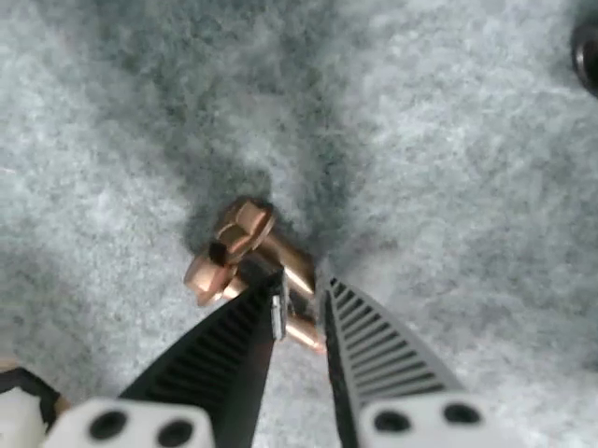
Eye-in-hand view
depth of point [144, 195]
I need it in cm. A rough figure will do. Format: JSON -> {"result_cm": 12}
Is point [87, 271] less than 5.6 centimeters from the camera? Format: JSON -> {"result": false}
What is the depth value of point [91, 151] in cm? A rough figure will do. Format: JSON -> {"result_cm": 12}
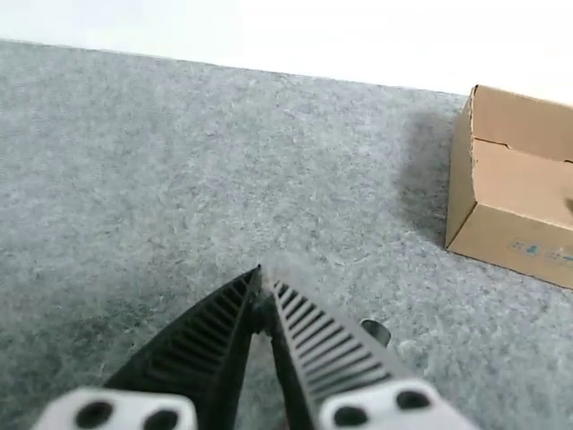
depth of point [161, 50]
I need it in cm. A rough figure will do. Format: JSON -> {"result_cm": 42}
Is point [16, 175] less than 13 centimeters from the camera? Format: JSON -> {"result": false}
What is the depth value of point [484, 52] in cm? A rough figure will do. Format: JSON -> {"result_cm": 40}
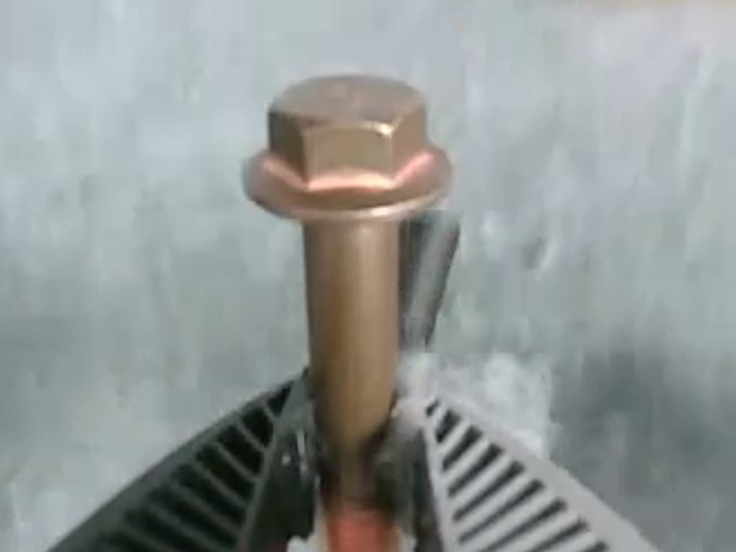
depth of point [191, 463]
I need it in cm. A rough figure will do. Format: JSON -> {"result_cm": 11}
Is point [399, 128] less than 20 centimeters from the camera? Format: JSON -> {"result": true}
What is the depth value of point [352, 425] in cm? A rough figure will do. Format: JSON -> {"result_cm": 12}
